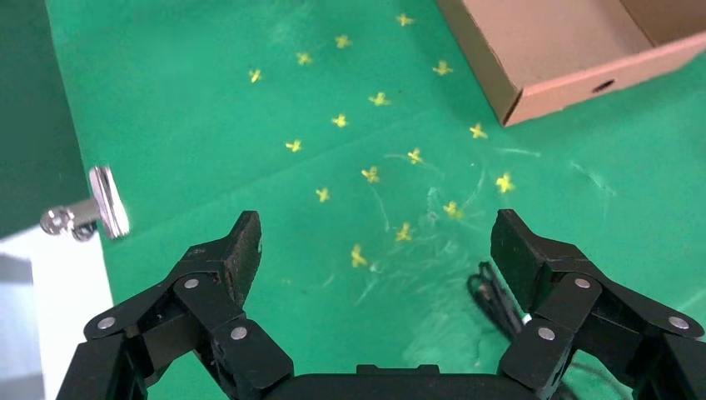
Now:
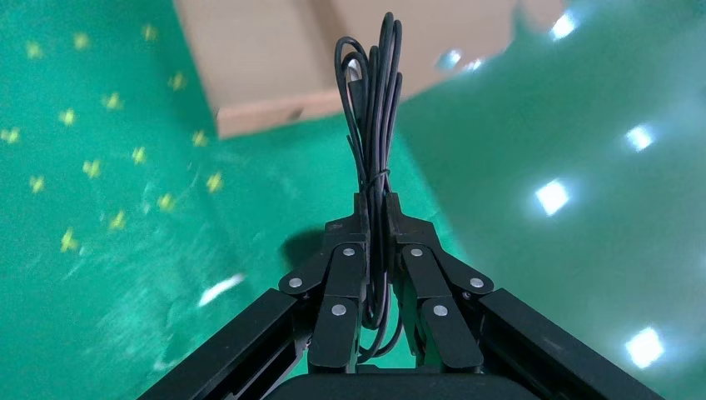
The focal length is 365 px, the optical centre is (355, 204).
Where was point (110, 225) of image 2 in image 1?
[397, 236]
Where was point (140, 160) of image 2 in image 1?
[418, 159]
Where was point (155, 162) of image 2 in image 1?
[434, 161]
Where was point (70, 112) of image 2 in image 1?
[341, 115]
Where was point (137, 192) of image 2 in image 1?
[421, 198]
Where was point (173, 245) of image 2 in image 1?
[469, 261]
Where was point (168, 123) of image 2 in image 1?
[440, 115]
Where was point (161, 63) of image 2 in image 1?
[423, 49]
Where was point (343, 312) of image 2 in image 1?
on the gripper
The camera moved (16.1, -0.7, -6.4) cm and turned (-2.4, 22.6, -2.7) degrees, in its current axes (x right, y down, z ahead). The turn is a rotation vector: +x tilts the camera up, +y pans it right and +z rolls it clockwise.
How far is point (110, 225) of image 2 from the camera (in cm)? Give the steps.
In image 1: (397, 236)
Lens distortion: small
With the camera's turn undone = (397, 236) rotated by (2.4, -22.6, 2.7) degrees = (249, 220)
Shift in x = 249 - 110 = 139 px
Pixels from centre = 249 - 355 = -106 px
Depth = (focal length * move right - pixels from centre * move ahead) / shift = (365 * 16.1 - (-106) * (-6.4)) / 139 = (5876.5 - 678.4) / 139 = 5198.1 / 139 = 37.4 cm
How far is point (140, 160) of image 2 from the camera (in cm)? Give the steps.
In image 1: (418, 159)
Lens distortion: small
With the camera's turn undone = (418, 159) rotated by (2.4, -22.6, 2.7) degrees = (274, 142)
Shift in x = 274 - 140 = 134 px
Pixels from centre = 274 - 355 = -81 px
Depth = (focal length * move right - pixels from centre * move ahead) / shift = (365 * 16.1 - (-81) * (-6.4)) / 134 = (5876.5 - 518.4) / 134 = 5358.1 / 134 = 40.0 cm
